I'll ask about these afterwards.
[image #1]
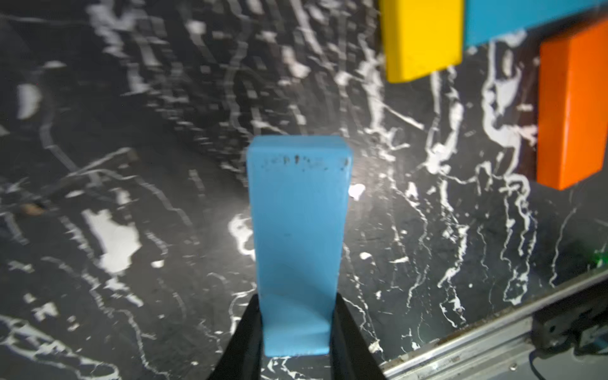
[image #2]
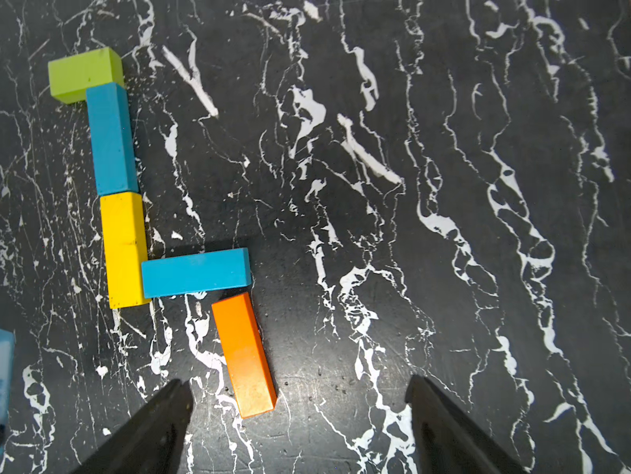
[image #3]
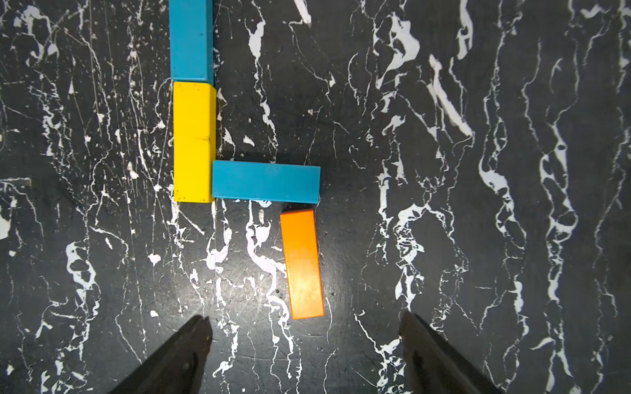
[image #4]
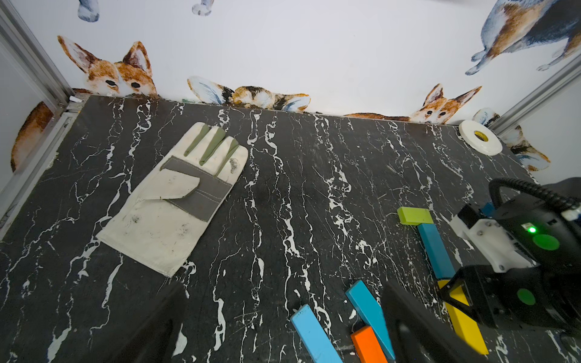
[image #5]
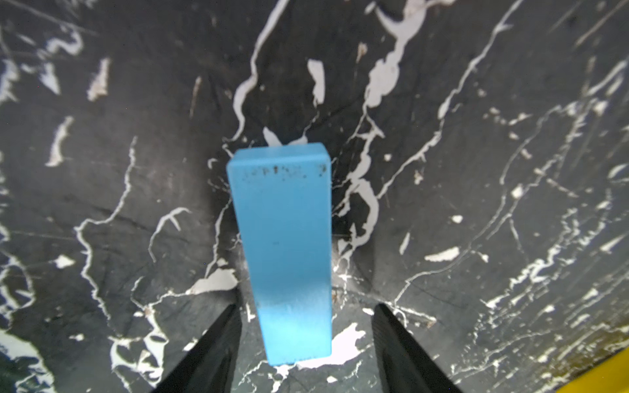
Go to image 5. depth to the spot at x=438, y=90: 3 in
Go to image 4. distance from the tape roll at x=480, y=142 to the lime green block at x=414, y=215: 15 in
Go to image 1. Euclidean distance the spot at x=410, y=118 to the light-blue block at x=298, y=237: 4 in
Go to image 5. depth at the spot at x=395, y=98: 3 in
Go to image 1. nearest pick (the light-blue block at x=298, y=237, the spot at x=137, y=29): The light-blue block at x=298, y=237
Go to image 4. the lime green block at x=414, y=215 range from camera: 16 in
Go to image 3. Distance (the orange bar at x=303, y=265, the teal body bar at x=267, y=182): 3 in
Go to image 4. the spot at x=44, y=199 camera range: 12 in
